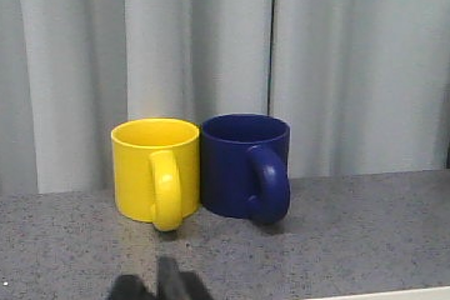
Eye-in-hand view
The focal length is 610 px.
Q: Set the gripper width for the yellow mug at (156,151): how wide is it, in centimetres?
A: Maybe 8.3 centimetres.
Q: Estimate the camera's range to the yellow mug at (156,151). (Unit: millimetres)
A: I'd estimate 569 millimetres.
